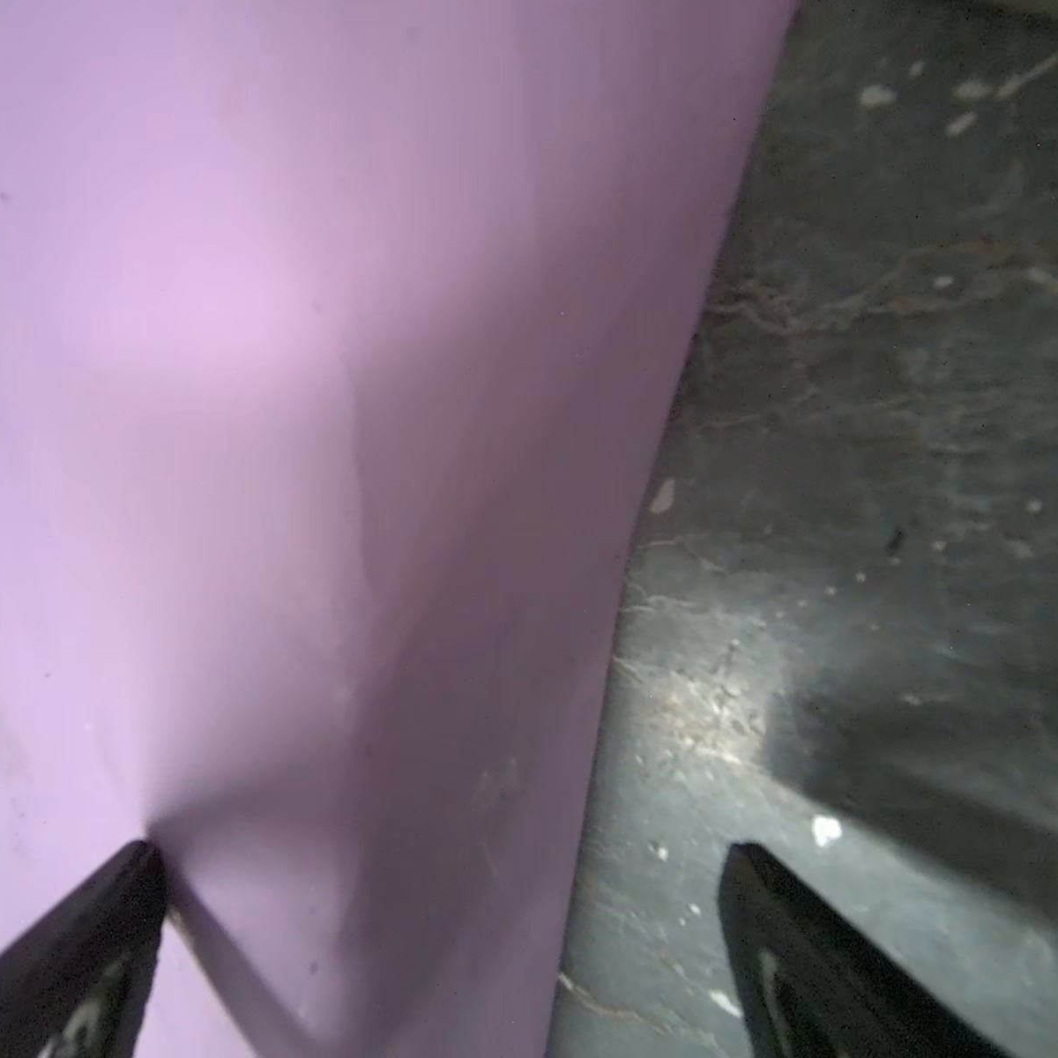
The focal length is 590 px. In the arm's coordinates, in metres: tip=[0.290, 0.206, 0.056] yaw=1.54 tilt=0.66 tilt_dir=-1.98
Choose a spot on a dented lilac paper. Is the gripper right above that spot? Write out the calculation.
Dented lilac paper: at (294, 262)
Going straight down, the gripper lands at: (570, 726)
Gap right in the picture ≈ 0.005 m (measured in the arm's xy plane; from this camera angle, the point appears left of the landing spot)
Gap up in the picture ≈ 0.080 m
Picture right, in the arm's axes = (cos(yaw), sin(yaw)) = (cos(1.54), sin(1.54)) = (0.031, 1.000)
Picture up, in the arm's axes = (-sin(yaw), cos(yaw)) = (-1.000, 0.031)
Move = gap right × picture right + gap up × picture up = 0.005 × (0.031, 1.000) + 0.080 × (-1.000, 0.031) = (-0.080, 0.007) m
New position = tip + move = (0.290, 0.206) + (-0.080, 0.007) = (0.210, 0.213) m
Length of the move = √((-0.080)² + 0.007²) = 0.080 m
Lined up (within 0.02 m)? 0.080 ≥ 0.02, so no
